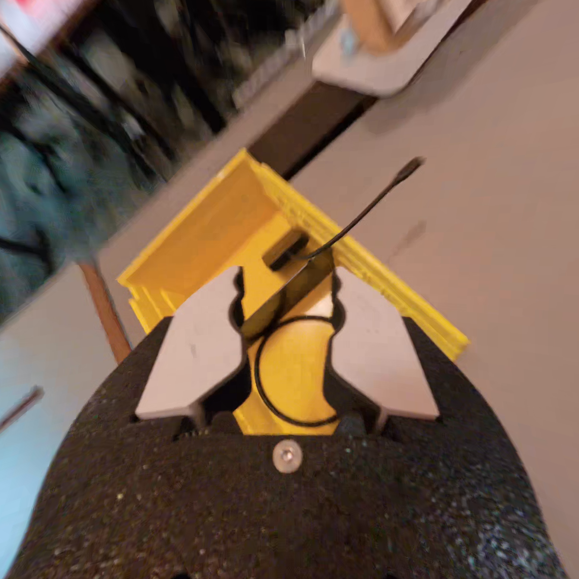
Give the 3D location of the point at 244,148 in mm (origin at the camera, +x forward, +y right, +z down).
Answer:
(408, -76, -237)

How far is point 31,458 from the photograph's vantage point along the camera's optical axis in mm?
370

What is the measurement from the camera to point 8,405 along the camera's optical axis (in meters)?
0.41

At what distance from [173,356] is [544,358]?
1.059ft

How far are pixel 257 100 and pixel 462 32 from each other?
0.31m

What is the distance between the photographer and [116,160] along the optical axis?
168.9 cm

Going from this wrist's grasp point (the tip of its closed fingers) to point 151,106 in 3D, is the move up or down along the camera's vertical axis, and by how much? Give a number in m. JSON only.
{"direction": "up", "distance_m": 1.283}

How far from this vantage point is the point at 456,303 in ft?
0.86

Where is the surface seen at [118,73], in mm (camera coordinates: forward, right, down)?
(1911, -1349, -1697)

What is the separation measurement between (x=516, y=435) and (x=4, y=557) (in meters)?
0.68

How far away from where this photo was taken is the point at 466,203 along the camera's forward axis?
281 mm

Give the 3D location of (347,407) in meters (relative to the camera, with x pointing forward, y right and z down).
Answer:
(0.071, 0.017, 0.034)

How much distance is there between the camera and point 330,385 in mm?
73

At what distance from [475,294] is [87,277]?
577 mm

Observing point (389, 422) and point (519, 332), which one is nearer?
point (389, 422)

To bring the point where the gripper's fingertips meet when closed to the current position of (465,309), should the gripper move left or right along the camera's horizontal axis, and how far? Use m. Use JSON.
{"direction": "right", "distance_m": 0.188}

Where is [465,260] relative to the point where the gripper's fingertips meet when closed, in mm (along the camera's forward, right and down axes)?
(126, 195, -22)

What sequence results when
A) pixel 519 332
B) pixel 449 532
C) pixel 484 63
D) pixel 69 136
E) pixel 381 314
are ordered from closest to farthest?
pixel 449 532
pixel 381 314
pixel 519 332
pixel 484 63
pixel 69 136

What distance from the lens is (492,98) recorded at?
0.975ft

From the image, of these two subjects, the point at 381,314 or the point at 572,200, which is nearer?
the point at 381,314

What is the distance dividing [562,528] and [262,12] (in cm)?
230.9

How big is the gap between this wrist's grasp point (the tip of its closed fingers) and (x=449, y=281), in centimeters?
21.9

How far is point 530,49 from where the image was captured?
29.6cm

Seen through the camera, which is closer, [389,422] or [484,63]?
[389,422]

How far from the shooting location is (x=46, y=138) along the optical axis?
6.649 ft

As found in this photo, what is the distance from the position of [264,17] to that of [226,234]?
6.460 ft

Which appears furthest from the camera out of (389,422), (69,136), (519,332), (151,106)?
(69,136)
